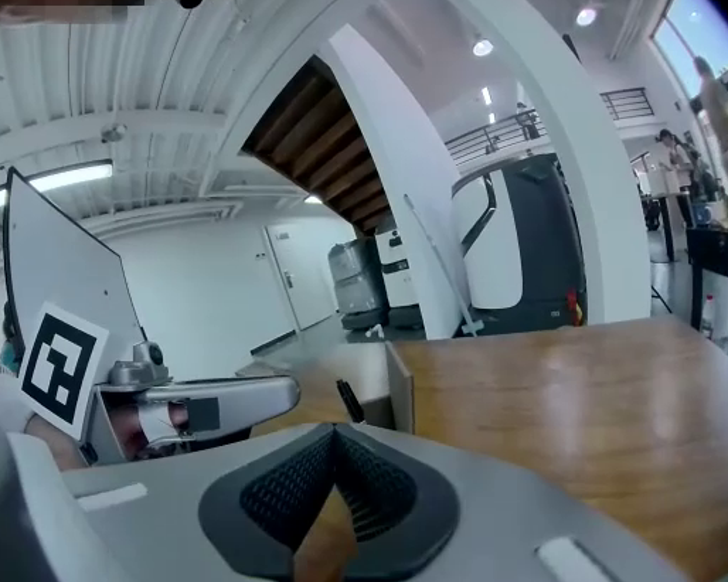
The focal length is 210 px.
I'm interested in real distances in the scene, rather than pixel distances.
how far is it pixel (384, 421) to pixel (472, 249)
Answer: 1.28 m
Less than 2 m between the lens and pixel (495, 275)?
Answer: yes
How far apart, point to point, are pixel (495, 275) and pixel (422, 276)?
Answer: 0.42 m
which is deeper pixel (446, 189) or pixel (340, 193)
Answer: pixel (340, 193)
What's the depth of pixel (472, 249) in this frame?
Answer: 1.25 m
